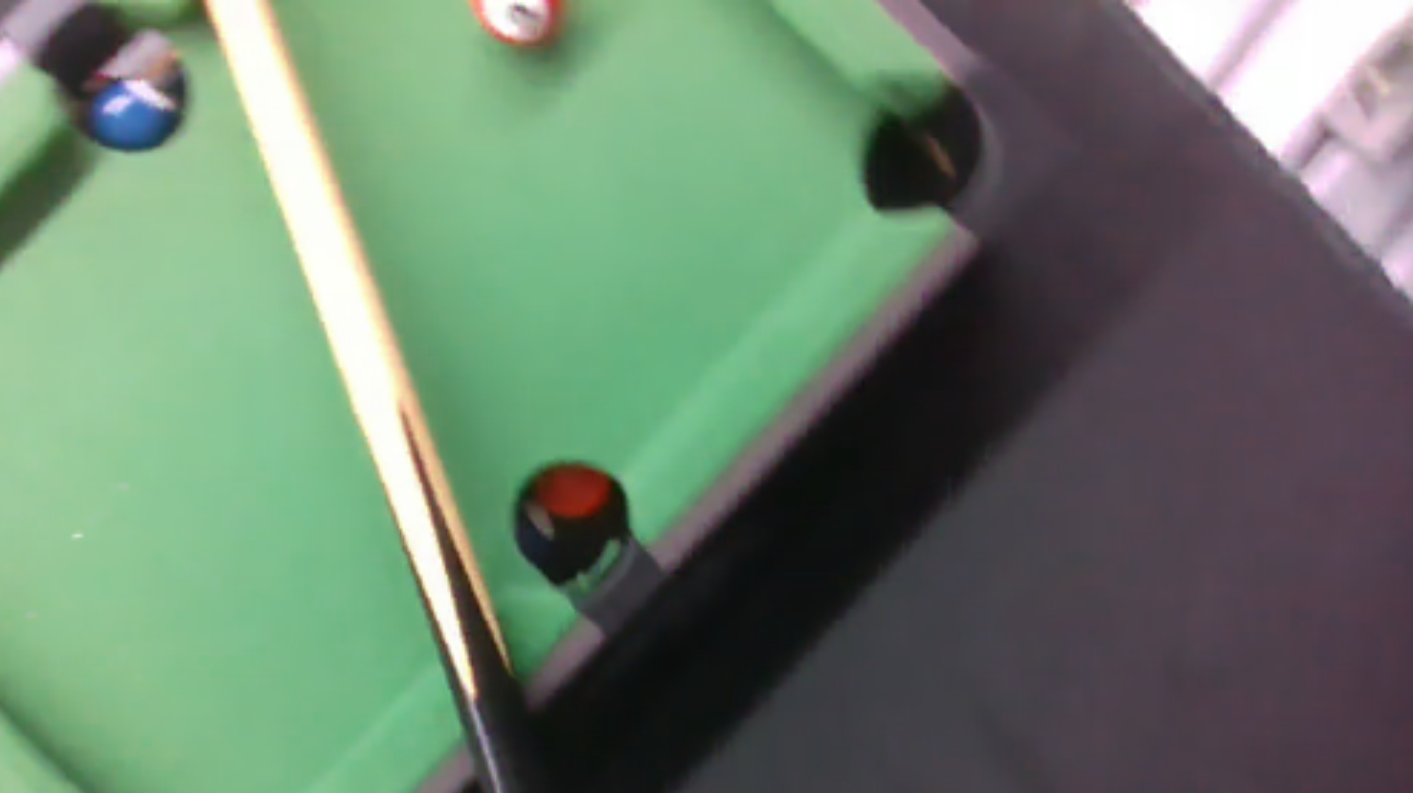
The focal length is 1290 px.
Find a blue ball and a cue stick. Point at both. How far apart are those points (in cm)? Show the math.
Blue ball: at (136, 113), depth: about 36.7 cm
Cue stick: at (348, 300), depth: about 34.2 cm
Offset in the image plane: about 8.6 cm
Depth offset = 36.7 - 34.2 = 2.5 cm
Distance = sqrt(offset in the image plane^2 + depth offset^2) = sqrt(8.6^2 + 2.5^2) = 9.0 cm
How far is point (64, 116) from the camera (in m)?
0.355
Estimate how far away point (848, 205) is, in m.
0.374
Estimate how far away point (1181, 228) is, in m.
0.435
